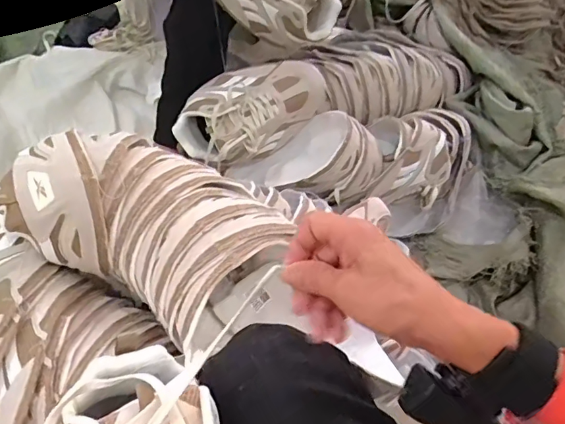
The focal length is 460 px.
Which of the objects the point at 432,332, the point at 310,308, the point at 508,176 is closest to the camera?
the point at 432,332

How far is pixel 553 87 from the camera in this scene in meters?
1.116

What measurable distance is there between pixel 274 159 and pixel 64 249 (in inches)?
20.52

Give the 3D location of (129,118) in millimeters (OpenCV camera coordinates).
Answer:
(-349, -214, 1055)

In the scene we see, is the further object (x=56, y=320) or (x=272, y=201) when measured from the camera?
(x=272, y=201)

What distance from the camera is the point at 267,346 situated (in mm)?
347

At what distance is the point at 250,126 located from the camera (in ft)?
2.731

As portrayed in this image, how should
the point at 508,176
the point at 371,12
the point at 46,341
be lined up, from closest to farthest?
the point at 46,341, the point at 508,176, the point at 371,12

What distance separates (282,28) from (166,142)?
0.316m

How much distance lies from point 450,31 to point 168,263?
85.3 cm

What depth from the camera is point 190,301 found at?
0.403m

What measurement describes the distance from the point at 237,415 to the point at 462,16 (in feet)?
3.347

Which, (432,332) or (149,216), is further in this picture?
(149,216)

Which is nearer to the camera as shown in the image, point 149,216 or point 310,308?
point 310,308

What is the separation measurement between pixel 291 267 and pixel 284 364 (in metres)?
0.074

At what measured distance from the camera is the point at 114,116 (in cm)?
104.9

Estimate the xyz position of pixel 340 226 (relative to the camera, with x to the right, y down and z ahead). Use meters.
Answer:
(0.038, 0.009, 0.302)

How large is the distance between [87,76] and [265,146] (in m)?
0.480

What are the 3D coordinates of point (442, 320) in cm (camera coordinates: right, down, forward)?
(9.2, 6.3, 26.5)

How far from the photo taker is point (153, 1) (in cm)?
110.9

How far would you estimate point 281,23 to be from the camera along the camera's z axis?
0.812 meters

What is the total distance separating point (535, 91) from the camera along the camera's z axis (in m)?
1.023

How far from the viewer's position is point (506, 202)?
0.908m
